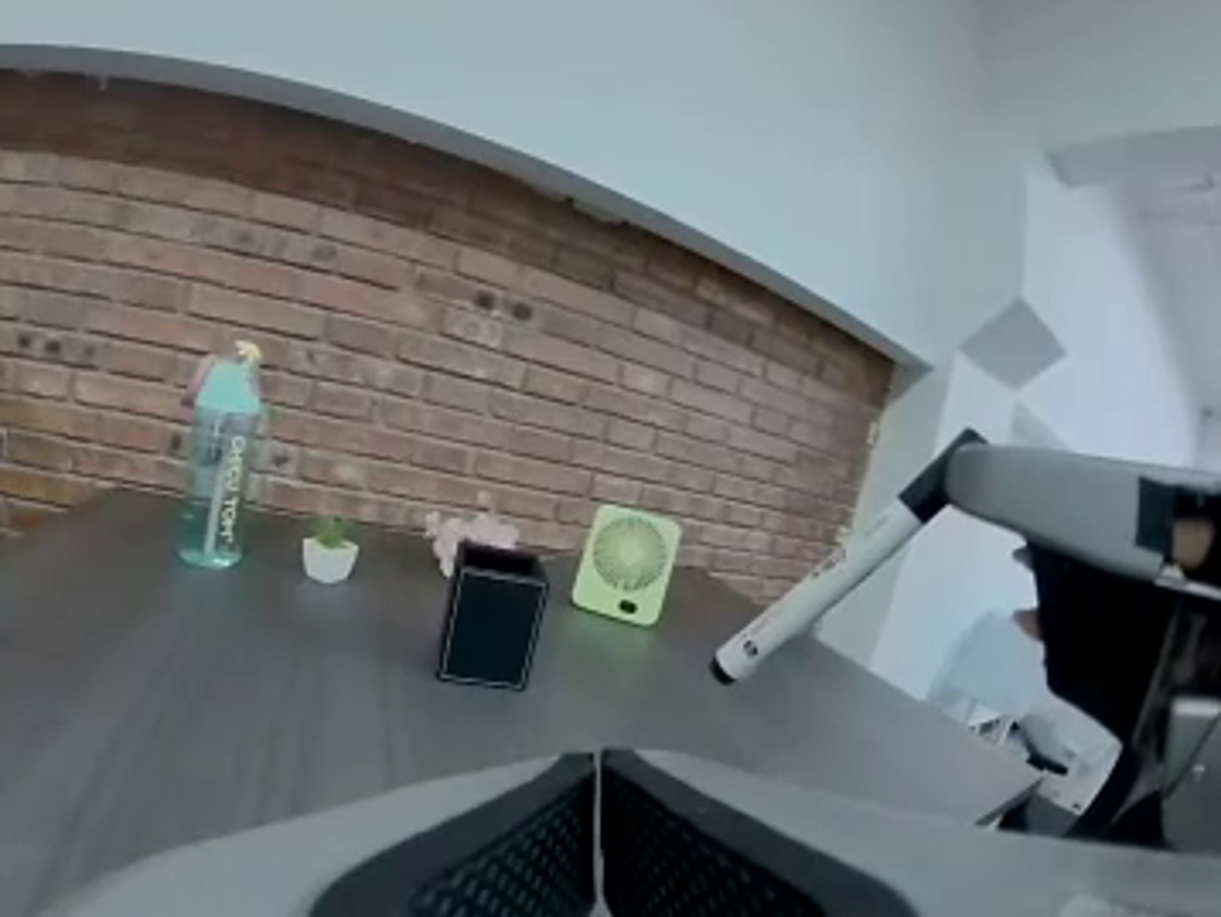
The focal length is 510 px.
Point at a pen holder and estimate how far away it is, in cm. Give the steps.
Position in the image: (496, 591)
Edges: (449, 610), (536, 624)
Size in pixels = sqrt((536 - 449)^2 + (624 - 610)^2) = 88 px
Real size: about 8.5 cm
Depth = focal length * real size / size in pixels = 510 * 8.5 / 88 = 49.3 cm
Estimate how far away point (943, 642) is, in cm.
149.0
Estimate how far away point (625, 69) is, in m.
0.768
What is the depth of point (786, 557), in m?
1.366
